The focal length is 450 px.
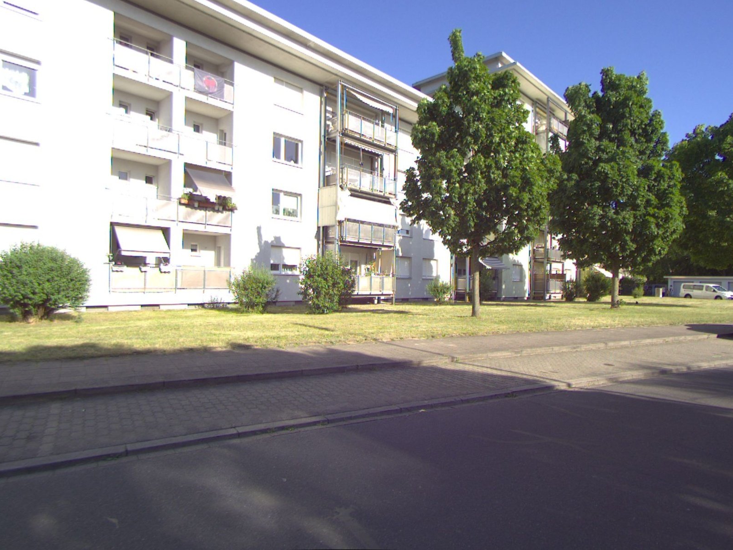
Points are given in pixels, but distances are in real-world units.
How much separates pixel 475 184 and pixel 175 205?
1236cm

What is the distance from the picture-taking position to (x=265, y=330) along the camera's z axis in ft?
32.7

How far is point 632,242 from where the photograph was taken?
22.9 meters

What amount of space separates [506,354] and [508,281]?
101ft

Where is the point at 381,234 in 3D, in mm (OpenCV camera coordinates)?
(862, -2266, 26401)

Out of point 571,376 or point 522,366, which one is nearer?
point 571,376

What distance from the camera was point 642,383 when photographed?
720cm

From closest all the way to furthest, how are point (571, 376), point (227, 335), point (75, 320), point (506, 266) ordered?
1. point (571, 376)
2. point (227, 335)
3. point (75, 320)
4. point (506, 266)

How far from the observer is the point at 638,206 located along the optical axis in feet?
71.1

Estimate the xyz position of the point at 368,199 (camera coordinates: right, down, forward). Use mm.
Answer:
(96, -4142, 25683)

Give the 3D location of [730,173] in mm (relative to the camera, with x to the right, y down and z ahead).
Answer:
(22865, -6138, 29576)

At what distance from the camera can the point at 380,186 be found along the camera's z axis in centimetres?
2615

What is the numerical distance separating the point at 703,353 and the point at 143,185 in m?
20.2

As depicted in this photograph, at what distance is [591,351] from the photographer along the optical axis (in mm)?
9989

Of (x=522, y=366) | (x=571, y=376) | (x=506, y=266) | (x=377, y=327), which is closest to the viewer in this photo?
(x=571, y=376)

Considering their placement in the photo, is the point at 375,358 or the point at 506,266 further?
the point at 506,266

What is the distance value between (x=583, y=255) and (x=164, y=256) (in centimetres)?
1950

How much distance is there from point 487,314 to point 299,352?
9256 mm

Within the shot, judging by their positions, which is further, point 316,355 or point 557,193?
point 557,193

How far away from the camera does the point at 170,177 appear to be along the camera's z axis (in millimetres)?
18681

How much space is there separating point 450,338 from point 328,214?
15.2 meters

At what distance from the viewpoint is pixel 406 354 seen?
27.3ft

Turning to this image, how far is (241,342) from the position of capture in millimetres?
8375
